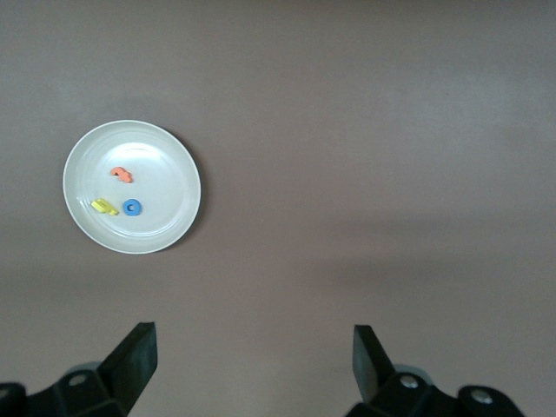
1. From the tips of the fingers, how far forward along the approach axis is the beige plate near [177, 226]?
around 35.2 centimeters
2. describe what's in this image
A white round plate holding three small orange, yellow and blue pieces sits on a plain grayish-beige surface, with two black gripper fingers showing at the bottom edge.
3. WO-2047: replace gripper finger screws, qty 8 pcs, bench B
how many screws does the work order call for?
8 pcs
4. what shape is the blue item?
a ring, like a small donut
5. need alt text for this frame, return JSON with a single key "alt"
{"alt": "Overhead view of a white plate with three small colorful pieces on a plain surface, black gripper fingers at the bottom"}
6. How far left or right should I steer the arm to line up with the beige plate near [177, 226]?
left by 14.2 centimeters
